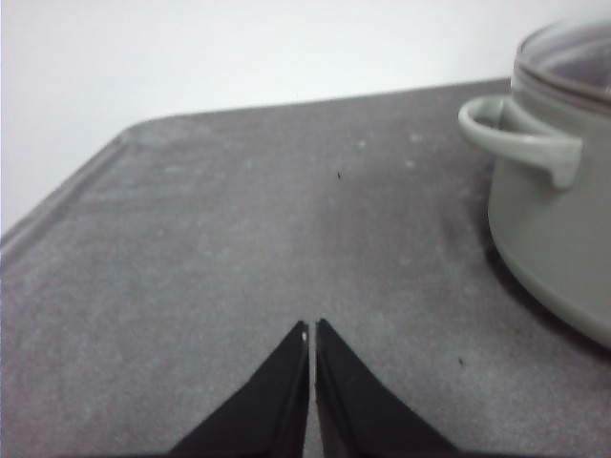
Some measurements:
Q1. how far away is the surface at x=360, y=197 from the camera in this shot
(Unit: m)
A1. 0.43 m.

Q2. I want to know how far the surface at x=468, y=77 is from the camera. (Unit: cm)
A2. 69 cm.

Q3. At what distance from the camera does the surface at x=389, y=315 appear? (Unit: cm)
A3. 29 cm.

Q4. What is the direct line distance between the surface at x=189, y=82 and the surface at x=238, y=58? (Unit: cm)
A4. 9 cm.

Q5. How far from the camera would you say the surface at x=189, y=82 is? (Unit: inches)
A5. 28 in.

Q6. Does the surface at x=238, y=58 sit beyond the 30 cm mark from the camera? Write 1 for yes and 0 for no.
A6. 1

